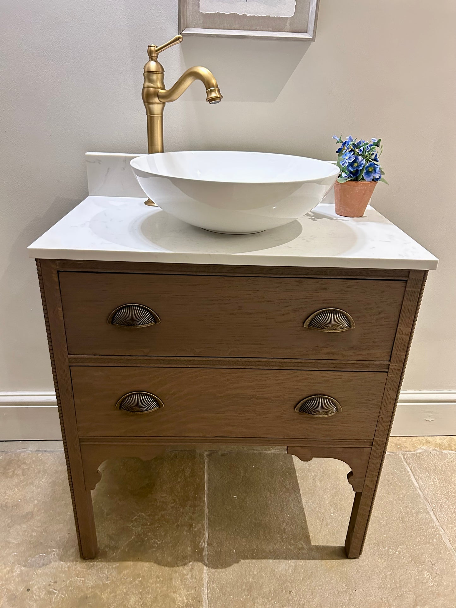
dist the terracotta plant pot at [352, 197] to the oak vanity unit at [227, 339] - 0.45 meters.
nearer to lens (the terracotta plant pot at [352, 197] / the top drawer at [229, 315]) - The top drawer.
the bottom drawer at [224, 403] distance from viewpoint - 1.24 meters.
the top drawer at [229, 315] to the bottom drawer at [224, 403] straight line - 0.20 meters.
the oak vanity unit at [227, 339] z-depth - 1.17 meters.
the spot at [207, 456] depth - 1.71 meters.
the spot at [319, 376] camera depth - 1.21 meters.
